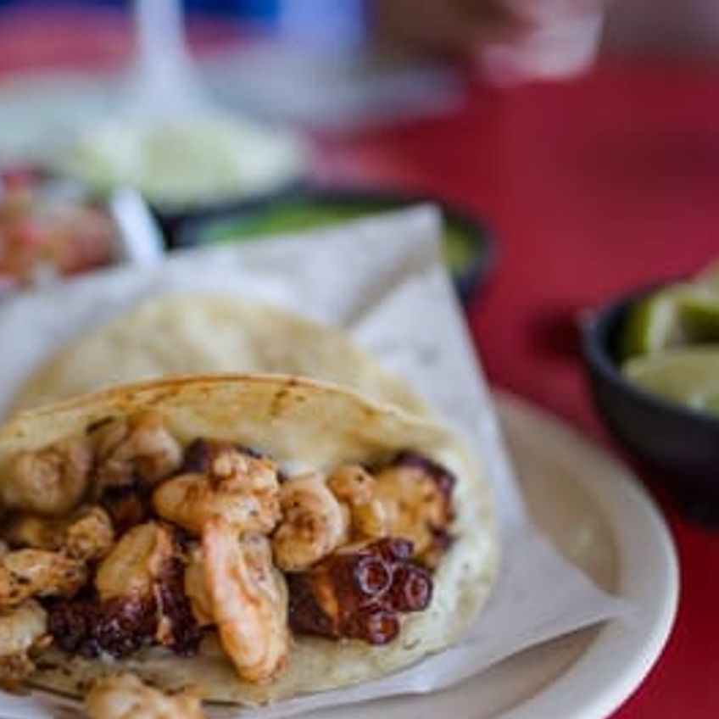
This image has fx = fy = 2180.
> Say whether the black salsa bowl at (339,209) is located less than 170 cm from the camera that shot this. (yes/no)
Yes
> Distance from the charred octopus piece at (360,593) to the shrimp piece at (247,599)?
2.6 cm or so.
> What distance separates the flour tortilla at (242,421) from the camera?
49.9 cm from the camera.
